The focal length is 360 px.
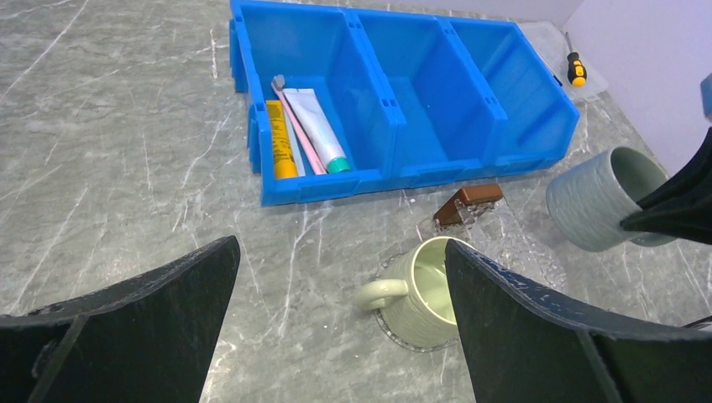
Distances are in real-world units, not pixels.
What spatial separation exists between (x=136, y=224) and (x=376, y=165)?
0.274 meters

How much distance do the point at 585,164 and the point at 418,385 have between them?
303 mm

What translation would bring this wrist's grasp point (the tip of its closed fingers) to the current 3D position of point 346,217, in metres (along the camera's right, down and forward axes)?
(-0.005, -0.001, 0.309)

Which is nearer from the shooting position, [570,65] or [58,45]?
[58,45]

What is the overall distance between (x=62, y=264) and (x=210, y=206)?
0.146m

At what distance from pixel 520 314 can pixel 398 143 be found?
351 mm

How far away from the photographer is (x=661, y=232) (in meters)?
0.343

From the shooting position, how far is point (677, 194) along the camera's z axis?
31.9cm

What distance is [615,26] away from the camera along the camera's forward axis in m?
0.796

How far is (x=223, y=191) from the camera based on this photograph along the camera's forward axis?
0.428m

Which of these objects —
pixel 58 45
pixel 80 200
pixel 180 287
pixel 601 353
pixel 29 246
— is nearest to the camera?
pixel 601 353

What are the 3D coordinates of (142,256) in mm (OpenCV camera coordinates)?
(-218, 54, 368)

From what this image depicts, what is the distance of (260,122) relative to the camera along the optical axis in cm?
35.4

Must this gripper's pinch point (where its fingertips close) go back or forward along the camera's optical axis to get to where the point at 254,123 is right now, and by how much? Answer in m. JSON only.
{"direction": "forward", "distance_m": 0.214}

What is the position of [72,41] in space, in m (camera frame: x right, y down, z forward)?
(-0.372, -0.214, 0.472)

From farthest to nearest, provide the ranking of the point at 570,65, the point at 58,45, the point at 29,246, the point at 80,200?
1. the point at 570,65
2. the point at 58,45
3. the point at 80,200
4. the point at 29,246

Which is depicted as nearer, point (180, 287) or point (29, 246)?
point (180, 287)

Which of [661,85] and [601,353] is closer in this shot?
[601,353]

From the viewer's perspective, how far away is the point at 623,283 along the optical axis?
1.758ft

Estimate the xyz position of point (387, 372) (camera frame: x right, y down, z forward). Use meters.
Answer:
(0.034, 0.178, 0.381)

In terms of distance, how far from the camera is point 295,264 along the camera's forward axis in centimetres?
41.0

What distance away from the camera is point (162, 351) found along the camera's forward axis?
92 millimetres

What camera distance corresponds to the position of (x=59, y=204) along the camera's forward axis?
0.370 meters

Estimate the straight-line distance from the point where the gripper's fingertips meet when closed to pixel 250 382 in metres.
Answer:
0.262

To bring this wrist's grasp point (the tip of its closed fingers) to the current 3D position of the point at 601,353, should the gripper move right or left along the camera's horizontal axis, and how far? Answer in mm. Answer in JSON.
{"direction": "right", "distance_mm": 44}

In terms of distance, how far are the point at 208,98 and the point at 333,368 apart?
1.238 ft

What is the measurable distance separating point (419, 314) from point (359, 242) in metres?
0.132
